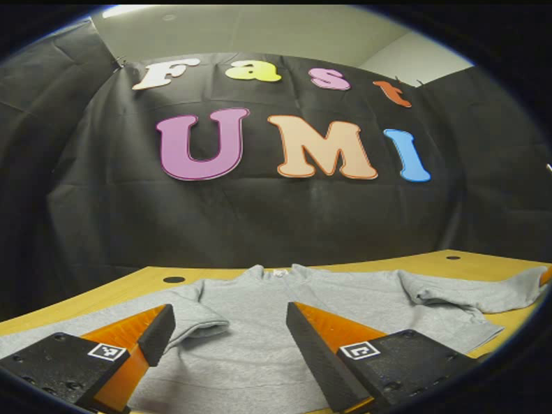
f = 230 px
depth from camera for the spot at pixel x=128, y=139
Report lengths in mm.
About 607 millimetres from the camera.

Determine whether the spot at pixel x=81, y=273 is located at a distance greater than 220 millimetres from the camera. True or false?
true

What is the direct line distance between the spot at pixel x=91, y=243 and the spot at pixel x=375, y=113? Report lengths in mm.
Roughly 1191 millimetres.

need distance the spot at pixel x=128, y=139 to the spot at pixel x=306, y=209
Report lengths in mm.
Just about 652 millimetres.

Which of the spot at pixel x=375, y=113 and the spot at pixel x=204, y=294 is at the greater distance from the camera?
The spot at pixel x=375, y=113 is deeper.

